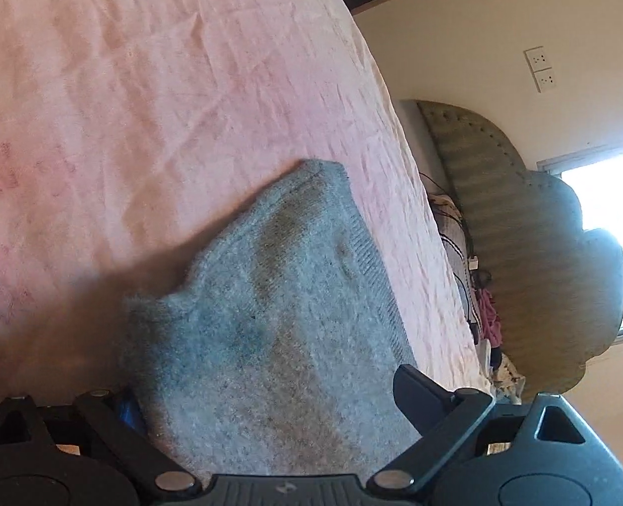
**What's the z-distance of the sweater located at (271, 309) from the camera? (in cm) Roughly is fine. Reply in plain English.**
In camera coordinates, the sweater located at (271, 309) has a depth of 20 centimeters.

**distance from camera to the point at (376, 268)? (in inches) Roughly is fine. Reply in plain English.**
The estimated depth of the point at (376, 268) from the camera is 14 inches.

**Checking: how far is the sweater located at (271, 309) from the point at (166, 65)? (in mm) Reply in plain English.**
A string stretched from the sweater located at (271, 309) to the point at (166, 65) would measure 147 millimeters.

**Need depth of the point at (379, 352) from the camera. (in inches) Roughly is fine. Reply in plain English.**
The point at (379, 352) appears at a camera distance of 12 inches.

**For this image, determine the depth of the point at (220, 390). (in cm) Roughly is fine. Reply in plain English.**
The camera sees the point at (220, 390) at a depth of 16 centimeters.

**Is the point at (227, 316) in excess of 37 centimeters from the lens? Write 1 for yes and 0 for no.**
0

